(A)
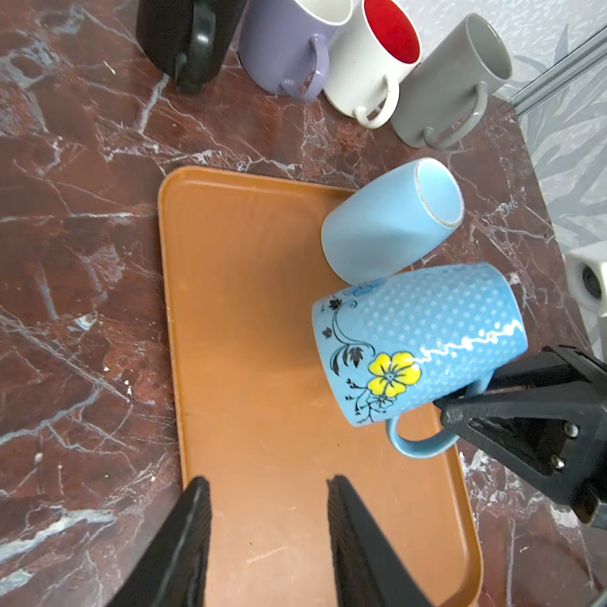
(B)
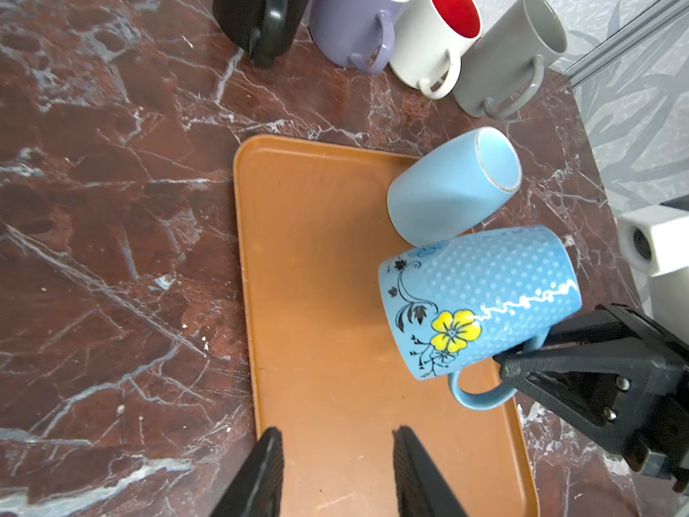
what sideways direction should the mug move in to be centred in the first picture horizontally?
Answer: Left.
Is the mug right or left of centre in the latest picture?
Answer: Right.
